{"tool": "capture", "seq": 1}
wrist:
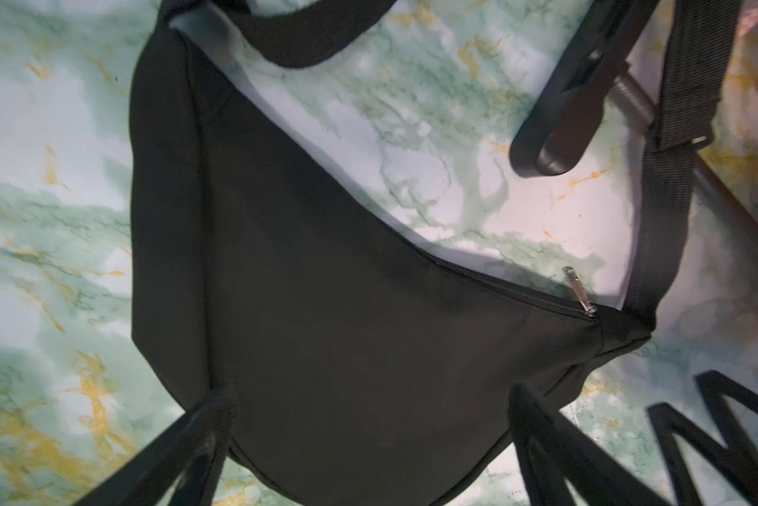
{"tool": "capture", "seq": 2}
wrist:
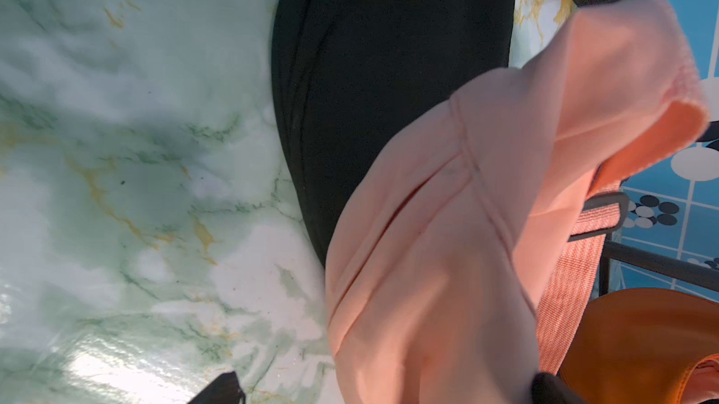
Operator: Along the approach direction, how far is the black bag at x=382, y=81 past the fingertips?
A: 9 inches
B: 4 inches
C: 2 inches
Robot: B
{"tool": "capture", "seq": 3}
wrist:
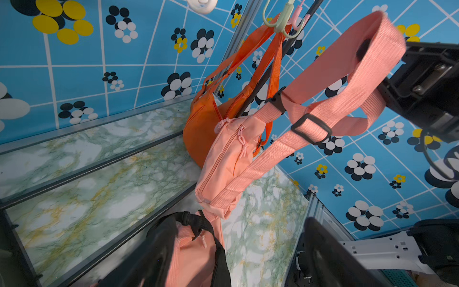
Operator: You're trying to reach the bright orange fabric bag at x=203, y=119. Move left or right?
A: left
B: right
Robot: A
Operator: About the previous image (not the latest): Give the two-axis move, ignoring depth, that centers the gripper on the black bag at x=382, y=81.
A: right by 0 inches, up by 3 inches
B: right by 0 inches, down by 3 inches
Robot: A
